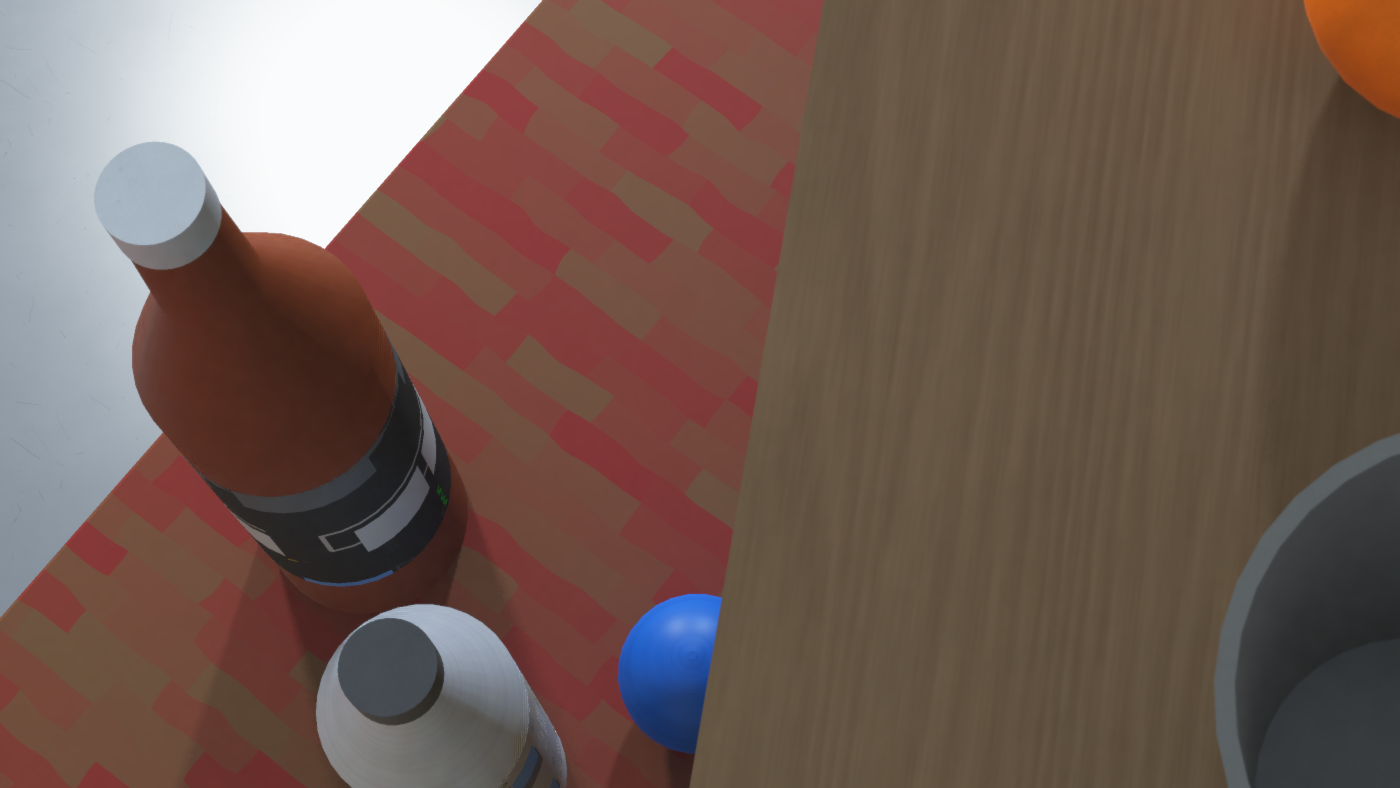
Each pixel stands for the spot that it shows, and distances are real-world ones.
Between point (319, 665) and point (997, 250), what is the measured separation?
0.50 meters

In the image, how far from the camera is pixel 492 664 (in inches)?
30.48

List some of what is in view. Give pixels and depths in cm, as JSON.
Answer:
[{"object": "bottle", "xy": [433, 707], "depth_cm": 74.7}]

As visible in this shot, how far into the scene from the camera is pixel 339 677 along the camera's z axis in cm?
73.2

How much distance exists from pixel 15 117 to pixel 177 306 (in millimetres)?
1075

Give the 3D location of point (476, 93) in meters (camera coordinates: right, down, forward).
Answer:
(-0.090, -0.121, 0.991)

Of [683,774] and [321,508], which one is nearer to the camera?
[321,508]

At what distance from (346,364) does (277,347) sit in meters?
0.03

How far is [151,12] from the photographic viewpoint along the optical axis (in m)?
1.72

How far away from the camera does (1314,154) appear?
1.554 feet

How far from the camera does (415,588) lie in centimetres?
91.2

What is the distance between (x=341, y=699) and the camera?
0.76 meters

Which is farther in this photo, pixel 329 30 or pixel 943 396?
pixel 329 30

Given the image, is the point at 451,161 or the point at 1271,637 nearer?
the point at 1271,637

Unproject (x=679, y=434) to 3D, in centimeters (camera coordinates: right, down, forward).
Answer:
(-0.8, 1.5, 93.7)

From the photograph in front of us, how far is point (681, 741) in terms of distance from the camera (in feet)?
2.82

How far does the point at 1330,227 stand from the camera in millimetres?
468

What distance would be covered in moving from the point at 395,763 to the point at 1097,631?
0.36 meters
